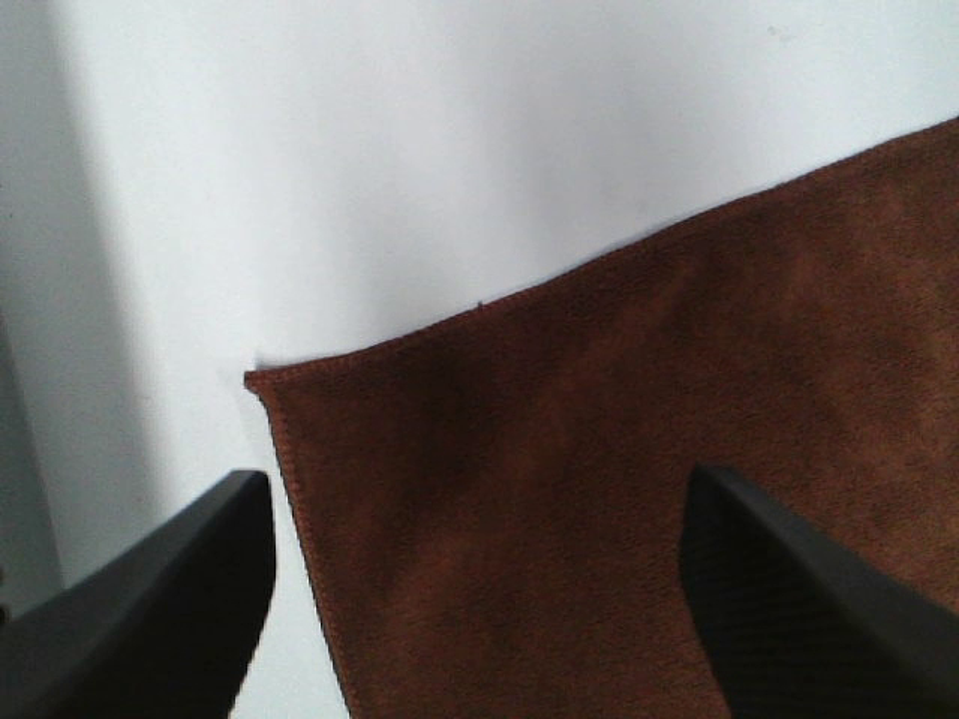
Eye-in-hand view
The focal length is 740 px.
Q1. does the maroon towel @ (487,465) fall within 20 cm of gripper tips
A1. Yes.

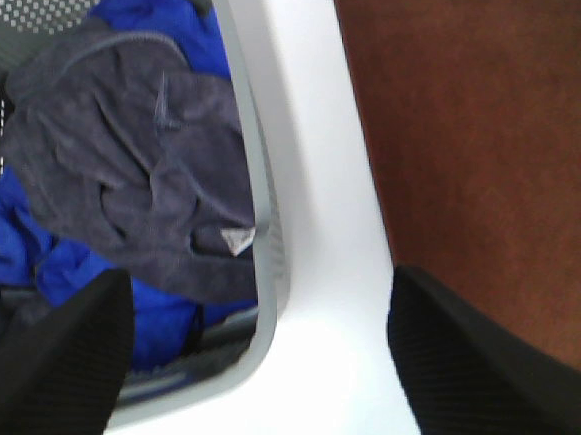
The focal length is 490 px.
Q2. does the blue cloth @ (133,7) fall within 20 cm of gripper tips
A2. No.

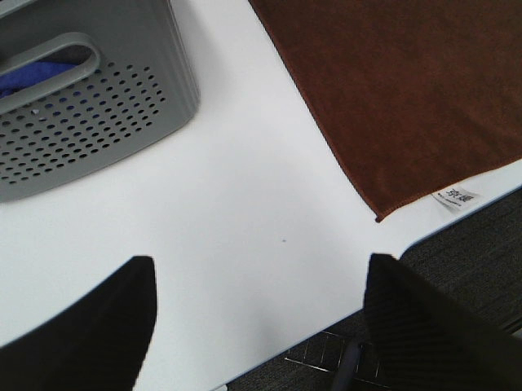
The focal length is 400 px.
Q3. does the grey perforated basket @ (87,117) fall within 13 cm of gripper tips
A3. No.

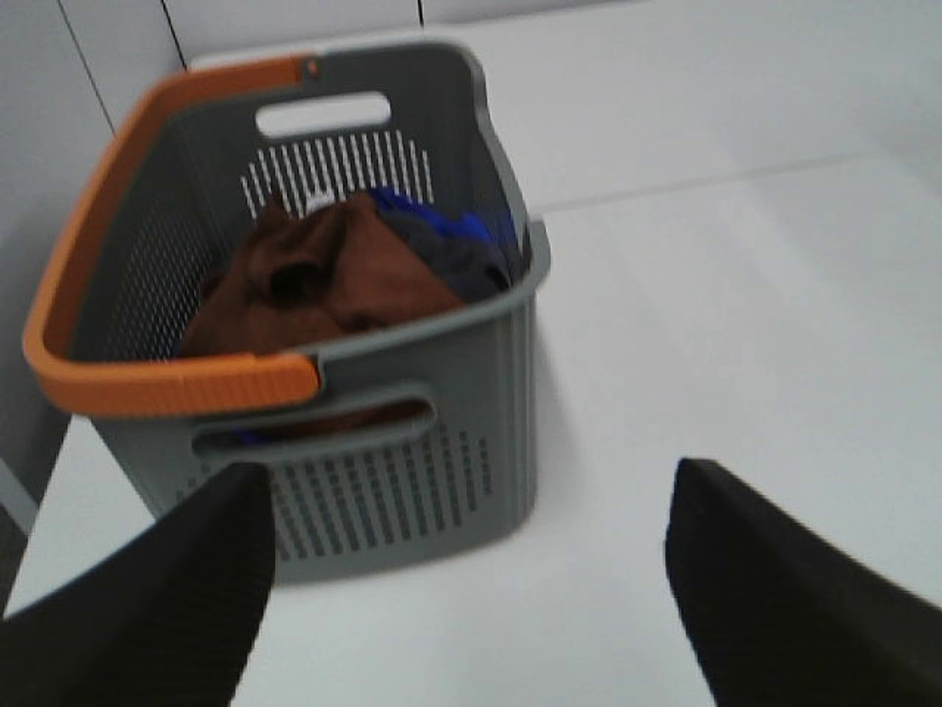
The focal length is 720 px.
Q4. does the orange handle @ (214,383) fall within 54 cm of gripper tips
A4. Yes.

